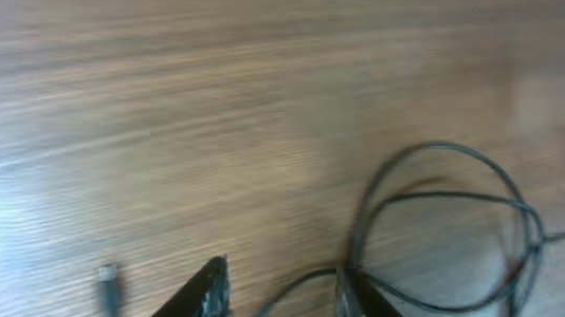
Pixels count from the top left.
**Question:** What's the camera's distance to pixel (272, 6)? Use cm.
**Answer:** 22.6 centimetres.

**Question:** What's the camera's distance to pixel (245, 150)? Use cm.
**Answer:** 20.8 centimetres.

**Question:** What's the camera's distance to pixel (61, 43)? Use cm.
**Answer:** 18.9 centimetres.

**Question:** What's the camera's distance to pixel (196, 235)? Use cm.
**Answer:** 19.4 centimetres.

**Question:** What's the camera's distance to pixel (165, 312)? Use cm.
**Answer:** 6.4 centimetres.

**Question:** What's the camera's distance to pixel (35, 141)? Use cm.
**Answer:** 17.9 centimetres.

